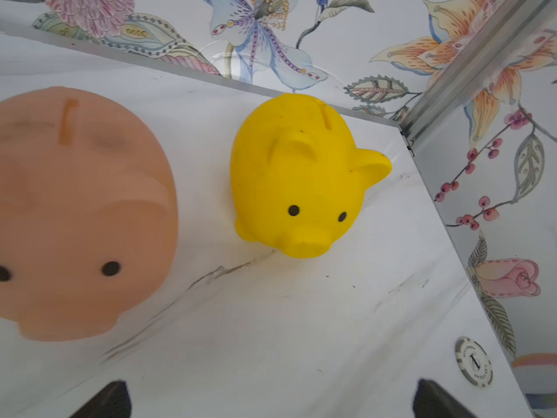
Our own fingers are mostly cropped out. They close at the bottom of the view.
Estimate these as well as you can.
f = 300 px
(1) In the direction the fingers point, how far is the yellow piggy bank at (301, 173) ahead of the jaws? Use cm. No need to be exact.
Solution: About 12 cm
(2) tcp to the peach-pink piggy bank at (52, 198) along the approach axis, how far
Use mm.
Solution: About 39 mm
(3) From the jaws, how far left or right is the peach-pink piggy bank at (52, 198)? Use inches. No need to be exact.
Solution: 3 in left
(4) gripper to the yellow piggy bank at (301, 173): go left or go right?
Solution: Right
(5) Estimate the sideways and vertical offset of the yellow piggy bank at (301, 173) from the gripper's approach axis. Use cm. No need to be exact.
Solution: 2 cm right / 4 cm up
